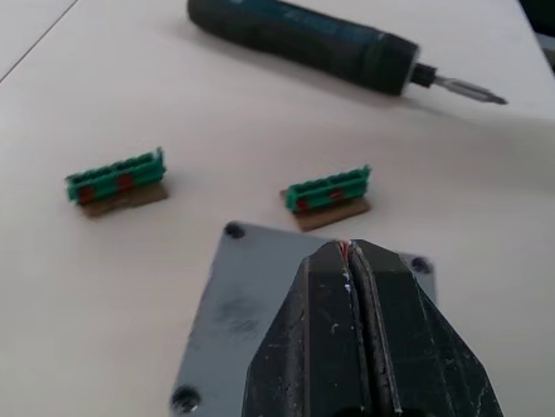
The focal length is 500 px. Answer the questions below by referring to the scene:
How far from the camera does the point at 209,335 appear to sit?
0.139 metres

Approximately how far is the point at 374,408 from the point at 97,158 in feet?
0.759

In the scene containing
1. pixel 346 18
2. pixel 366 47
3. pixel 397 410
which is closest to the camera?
pixel 397 410

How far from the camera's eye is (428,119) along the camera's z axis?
1.041ft

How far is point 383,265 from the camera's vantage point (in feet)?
0.248

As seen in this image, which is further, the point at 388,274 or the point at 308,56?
the point at 308,56

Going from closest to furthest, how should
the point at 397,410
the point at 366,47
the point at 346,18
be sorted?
the point at 397,410, the point at 366,47, the point at 346,18

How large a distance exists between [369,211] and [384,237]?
1.8 cm

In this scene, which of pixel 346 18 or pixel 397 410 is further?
pixel 346 18

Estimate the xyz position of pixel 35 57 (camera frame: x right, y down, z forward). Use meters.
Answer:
(-0.151, -0.095, 0.317)

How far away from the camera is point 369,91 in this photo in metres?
0.333

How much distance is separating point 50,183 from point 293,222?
0.120m

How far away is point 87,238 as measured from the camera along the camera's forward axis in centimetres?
22.4

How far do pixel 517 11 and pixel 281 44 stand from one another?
27.8 cm

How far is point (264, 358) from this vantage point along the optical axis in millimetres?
63

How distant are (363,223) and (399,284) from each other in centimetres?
17.9

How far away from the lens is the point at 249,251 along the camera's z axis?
16.2 centimetres

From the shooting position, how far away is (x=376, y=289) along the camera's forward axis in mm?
71

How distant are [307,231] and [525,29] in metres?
0.336

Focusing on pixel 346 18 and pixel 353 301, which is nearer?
pixel 353 301

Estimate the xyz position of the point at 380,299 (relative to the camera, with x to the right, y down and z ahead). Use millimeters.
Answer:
(14, 13, 69)

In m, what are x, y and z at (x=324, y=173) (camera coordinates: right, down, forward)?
(0.026, -0.019, 0.271)

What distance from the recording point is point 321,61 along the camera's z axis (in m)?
0.322
